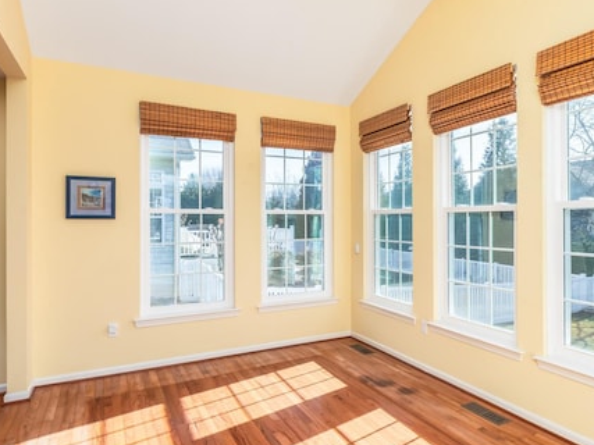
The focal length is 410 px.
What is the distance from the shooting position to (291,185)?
4603 millimetres

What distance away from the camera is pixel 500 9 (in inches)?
109

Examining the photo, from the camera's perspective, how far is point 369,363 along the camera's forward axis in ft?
12.5

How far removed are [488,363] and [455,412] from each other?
1.43 ft

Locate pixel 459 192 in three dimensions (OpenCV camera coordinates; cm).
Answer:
(137, -25, 331)

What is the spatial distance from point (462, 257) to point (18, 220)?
3.49 metres

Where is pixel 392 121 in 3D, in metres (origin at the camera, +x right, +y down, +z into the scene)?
(0.94, -0.98, 3.91)

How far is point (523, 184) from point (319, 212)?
245cm

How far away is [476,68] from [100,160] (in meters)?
3.22

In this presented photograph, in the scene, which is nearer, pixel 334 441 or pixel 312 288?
pixel 334 441

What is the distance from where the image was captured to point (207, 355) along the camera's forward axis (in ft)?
13.7

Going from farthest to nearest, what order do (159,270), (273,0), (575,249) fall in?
(159,270) > (273,0) > (575,249)

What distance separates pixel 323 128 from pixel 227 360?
8.60ft

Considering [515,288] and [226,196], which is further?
[226,196]

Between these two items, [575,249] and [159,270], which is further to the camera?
[159,270]

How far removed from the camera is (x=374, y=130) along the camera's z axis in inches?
165

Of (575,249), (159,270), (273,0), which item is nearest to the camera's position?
(575,249)

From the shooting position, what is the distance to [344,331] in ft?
15.7

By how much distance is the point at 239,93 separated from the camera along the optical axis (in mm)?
4292

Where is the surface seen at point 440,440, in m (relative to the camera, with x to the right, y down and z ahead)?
(0.88, 1.33, 2.41)

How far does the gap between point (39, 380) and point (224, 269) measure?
5.64ft

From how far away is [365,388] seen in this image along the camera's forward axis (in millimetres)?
3256

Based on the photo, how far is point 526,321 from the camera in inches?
102
